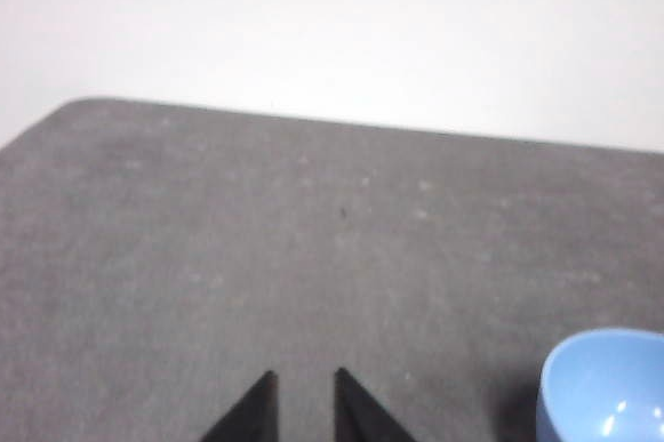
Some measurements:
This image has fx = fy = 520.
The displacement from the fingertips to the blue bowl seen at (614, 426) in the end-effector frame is six inches right, four inches down and five inches forward.
